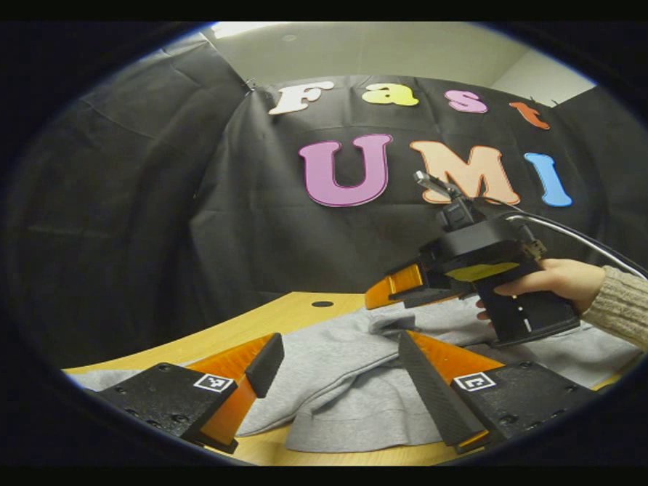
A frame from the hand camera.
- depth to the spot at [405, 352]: 12 cm.
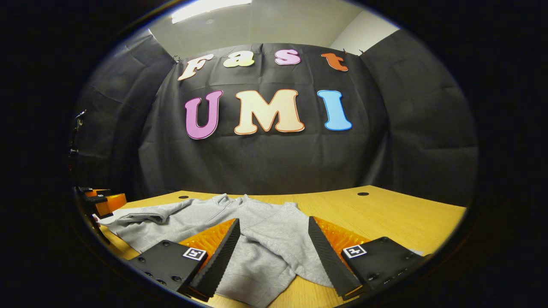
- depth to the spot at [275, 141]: 69 cm.
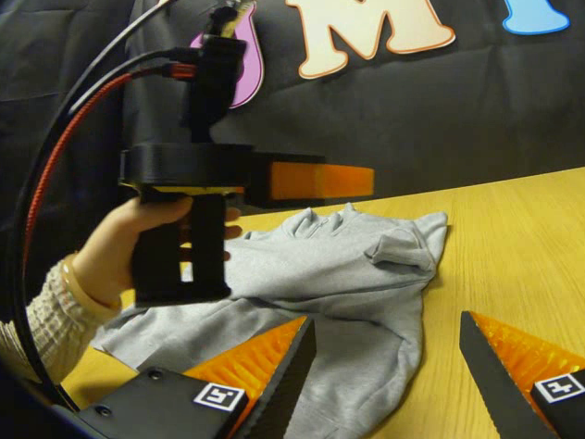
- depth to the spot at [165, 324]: 37 cm.
